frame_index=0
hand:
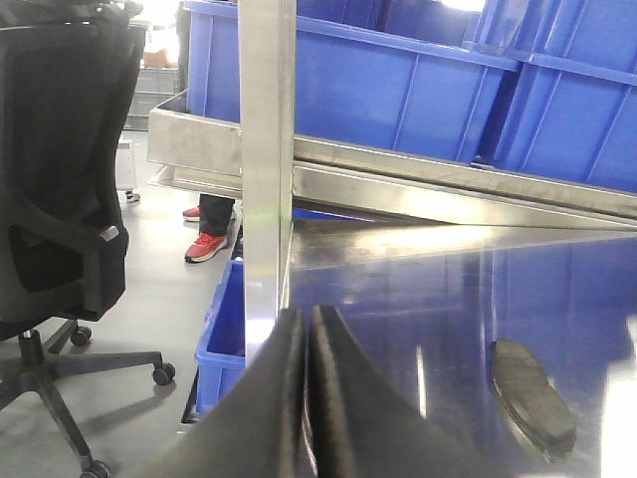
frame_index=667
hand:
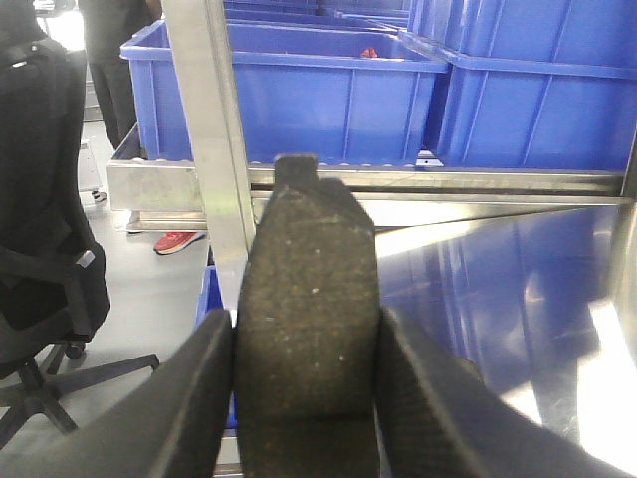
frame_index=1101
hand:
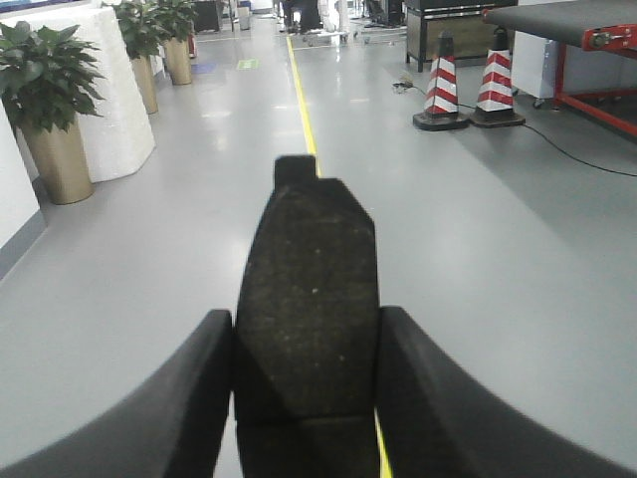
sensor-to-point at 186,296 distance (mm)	1916
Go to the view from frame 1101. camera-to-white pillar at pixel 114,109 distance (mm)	2987
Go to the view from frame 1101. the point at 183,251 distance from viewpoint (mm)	2239
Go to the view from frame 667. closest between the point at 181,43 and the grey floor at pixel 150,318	point at 181,43
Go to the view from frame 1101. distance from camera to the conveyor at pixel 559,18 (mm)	2615
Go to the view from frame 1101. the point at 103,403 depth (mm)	1463
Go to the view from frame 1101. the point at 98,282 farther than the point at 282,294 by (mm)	1947
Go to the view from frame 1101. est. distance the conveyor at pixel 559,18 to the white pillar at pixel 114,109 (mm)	2551
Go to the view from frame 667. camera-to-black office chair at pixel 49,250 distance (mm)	1122
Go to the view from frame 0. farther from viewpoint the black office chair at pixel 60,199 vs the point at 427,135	black office chair at pixel 60,199
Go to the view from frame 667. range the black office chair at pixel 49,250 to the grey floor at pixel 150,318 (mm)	749
